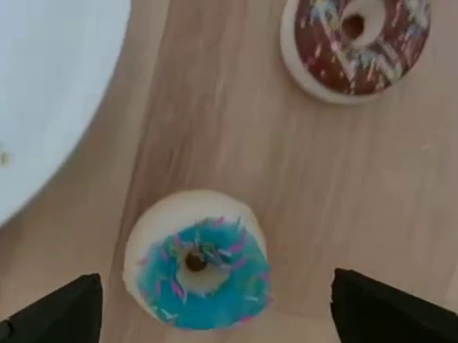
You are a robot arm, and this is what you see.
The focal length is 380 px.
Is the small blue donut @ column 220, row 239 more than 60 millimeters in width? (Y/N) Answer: N.
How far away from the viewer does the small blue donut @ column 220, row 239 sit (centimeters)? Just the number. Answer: 12.3
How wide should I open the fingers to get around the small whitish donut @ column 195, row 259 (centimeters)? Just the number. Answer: 4.7
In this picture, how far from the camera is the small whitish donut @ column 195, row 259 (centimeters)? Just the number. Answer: 12.7
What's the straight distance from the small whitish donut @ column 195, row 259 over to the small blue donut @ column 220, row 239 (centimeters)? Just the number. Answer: 1.1
